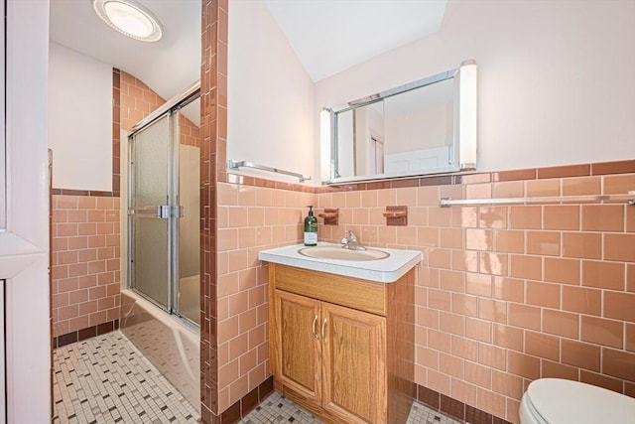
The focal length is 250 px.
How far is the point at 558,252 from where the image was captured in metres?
1.02

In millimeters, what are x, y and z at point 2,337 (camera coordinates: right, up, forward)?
(-521, -207, 409)

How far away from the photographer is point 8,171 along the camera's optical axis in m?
0.42

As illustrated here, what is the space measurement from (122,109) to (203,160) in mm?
1622

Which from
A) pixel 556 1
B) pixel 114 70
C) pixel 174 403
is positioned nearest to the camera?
pixel 556 1

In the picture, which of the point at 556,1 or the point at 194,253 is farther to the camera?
the point at 194,253

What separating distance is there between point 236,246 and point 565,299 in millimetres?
1438

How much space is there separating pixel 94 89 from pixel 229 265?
2014 mm

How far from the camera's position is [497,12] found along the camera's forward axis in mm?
1143

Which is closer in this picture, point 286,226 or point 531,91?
point 531,91

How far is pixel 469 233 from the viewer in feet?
3.90

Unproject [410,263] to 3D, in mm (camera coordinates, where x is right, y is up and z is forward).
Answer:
(426, -237, 1137)

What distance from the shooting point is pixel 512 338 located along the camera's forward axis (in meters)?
1.11

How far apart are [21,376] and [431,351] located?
58.1 inches

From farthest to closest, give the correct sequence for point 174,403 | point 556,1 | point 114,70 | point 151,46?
point 114,70, point 151,46, point 174,403, point 556,1

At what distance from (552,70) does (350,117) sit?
0.96 m

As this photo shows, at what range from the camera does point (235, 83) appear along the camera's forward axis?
1226 millimetres

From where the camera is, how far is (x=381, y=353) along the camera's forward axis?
3.24 ft

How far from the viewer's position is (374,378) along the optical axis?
1.01 m

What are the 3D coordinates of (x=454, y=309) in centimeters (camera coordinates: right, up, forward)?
(68, -48, 123)

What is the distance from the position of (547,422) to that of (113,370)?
221 centimetres

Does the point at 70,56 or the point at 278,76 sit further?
the point at 70,56

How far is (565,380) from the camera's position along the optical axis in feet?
2.86
